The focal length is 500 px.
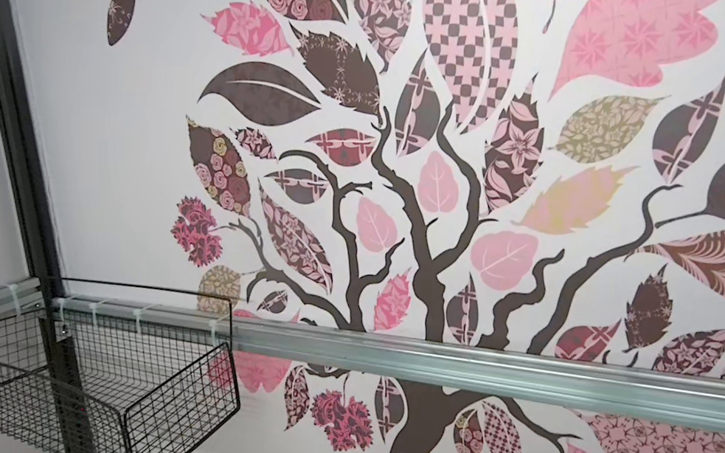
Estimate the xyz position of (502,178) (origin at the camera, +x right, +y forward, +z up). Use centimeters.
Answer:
(13.3, 45.7, 4.3)

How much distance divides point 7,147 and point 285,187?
451mm

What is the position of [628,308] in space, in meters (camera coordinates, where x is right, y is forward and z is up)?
(0.241, 0.436, -0.068)

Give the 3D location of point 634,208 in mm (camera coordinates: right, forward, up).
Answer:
(235, 413, 15)

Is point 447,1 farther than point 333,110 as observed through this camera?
No

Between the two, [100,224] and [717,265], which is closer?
[717,265]

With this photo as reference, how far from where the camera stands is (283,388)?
2.139 feet

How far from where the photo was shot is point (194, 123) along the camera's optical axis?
0.610 m

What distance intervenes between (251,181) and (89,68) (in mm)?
278

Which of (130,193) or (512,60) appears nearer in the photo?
(512,60)

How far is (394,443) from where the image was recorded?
0.596 m

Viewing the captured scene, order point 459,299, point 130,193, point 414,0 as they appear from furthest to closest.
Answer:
point 130,193
point 459,299
point 414,0

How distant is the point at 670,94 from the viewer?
1.246 feet

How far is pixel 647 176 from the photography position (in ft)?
1.320

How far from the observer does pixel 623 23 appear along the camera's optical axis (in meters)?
0.383

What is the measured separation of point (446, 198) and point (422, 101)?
91mm

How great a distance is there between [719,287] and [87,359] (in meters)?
0.842

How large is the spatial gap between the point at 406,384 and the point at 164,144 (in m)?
0.405

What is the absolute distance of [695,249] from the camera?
0.399 metres

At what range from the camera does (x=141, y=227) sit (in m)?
0.691

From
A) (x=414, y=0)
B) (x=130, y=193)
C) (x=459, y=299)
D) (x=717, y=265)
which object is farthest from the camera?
(x=130, y=193)

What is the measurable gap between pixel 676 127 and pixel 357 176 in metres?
0.297

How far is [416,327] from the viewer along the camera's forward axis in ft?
1.776
